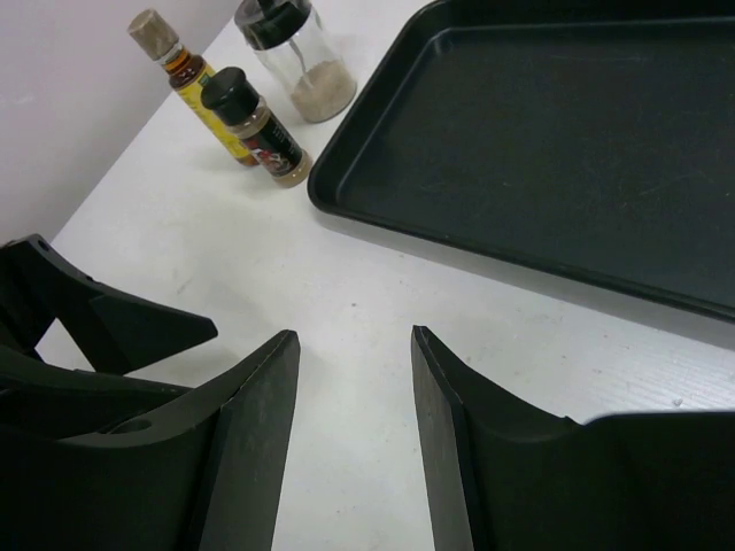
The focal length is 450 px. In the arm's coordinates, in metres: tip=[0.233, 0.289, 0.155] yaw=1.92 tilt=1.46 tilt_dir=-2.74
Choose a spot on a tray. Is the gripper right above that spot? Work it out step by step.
Tray: at (551, 149)
Where the gripper would land: (464, 432)
Gap right in the picture ≈ 0.087 m
Gap up in the picture ≈ 0.179 m
Picture right, in the arm's axes = (cos(yaw), sin(yaw)) = (cos(1.92), sin(1.92)) = (-0.342, 0.940)
Picture up, in the arm's axes = (-sin(yaw), cos(yaw)) = (-0.940, -0.342)
Move = gap right × picture right + gap up × picture up = 0.087 × (-0.342, 0.940) + 0.179 × (-0.940, -0.342) = (-0.198, 0.021) m
New position = tip + move = (0.233, 0.289) + (-0.198, 0.021) = (0.035, 0.310) m
Length of the move = √((-0.198)² + 0.021²) = 0.199 m
Lined up (within 0.02 m)? 0.199 ≥ 0.02, so no
